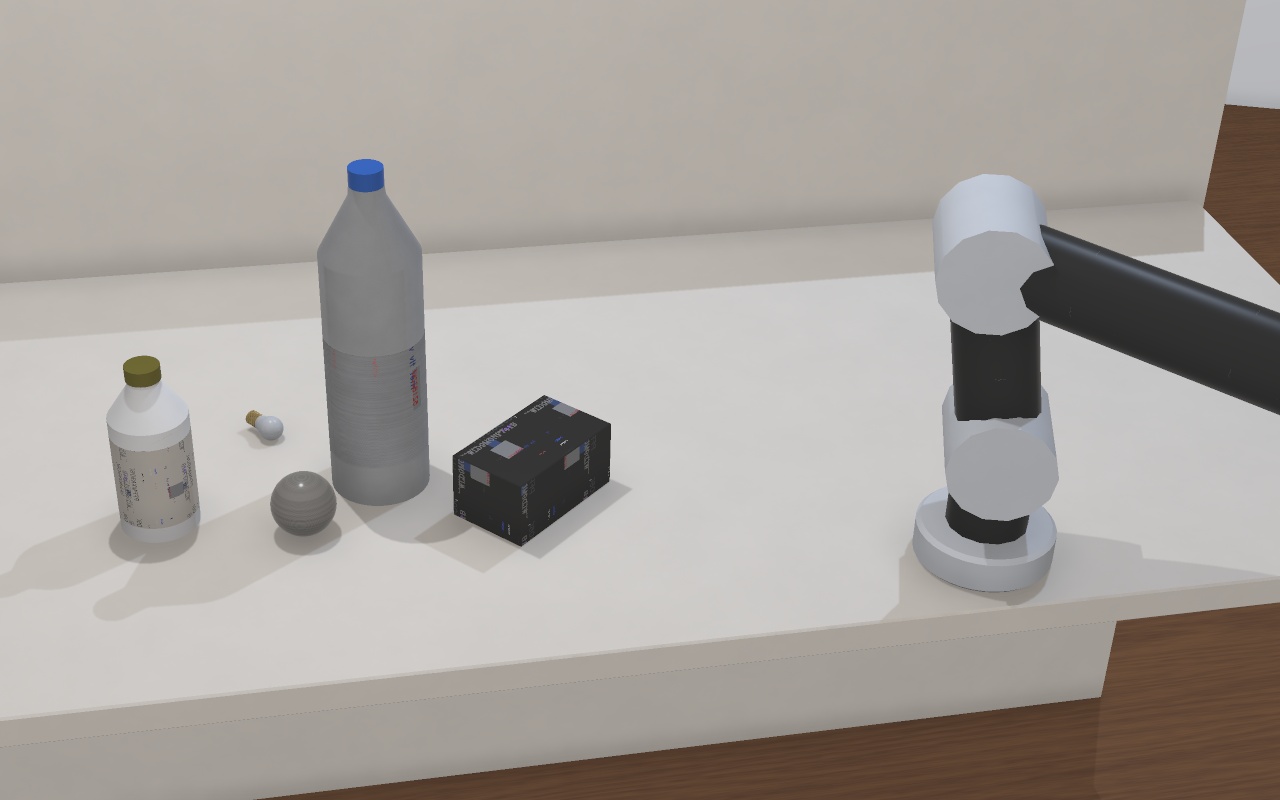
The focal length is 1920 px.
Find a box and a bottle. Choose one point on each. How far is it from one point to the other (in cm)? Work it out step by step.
Box: at (531, 469), depth ≈ 165.2 cm
Bottle: at (374, 345), depth ≈ 162.0 cm
Offset across the image ≈ 16.8 cm
Depth offset = 165.2 - 162.0 = 3.2 cm
Total distance = √(offset across the image² + depth offset²) = √(16.8² + 3.2²) = 17.1 cm
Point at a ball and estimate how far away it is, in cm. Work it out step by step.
Position in the image: (303, 503)
Edge pixels: (280, 480), (326, 526)
Apparent span = √((326 - 280)² + (526 - 480)²) = 65 px
Actual span ≈ 5.5 cm
Depth = focal length · actual span / apparent span = 1920 · 5.5 / 65 = 162.5 cm
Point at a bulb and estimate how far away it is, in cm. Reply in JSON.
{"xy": [265, 425], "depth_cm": 177.8}
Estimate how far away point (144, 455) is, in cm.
160.4
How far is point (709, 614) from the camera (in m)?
1.594
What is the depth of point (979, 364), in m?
1.541
